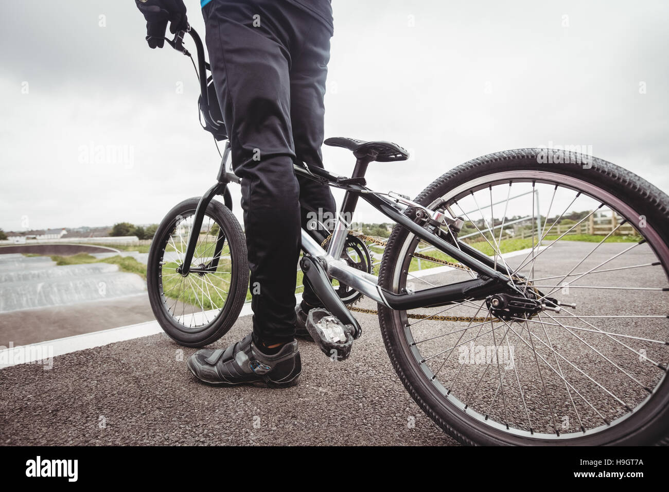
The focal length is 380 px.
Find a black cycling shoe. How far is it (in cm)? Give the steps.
Location: (247, 365)
Opposite edges: (187, 363), (300, 366)
Apparent size = √((300 − 187)² + (366 − 363)²) = 113 px
Actual size ≈ 26.7 cm
Depth = focal length × actual size ÷ apparent size = 380 × 26.7 ÷ 113 = 89.8 cm
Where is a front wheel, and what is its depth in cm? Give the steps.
Location: (207, 279)
Opposite edges: (192, 346), (198, 198)
Apparent size = √((198 − 192)² + (346 − 198)²) = 148 px
Actual size ≈ 48.2 cm
Depth = focal length × actual size ÷ apparent size = 380 × 48.2 ÷ 148 = 123.8 cm
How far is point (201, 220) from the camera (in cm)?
119.8
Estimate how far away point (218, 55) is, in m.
0.819
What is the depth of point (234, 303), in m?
1.069
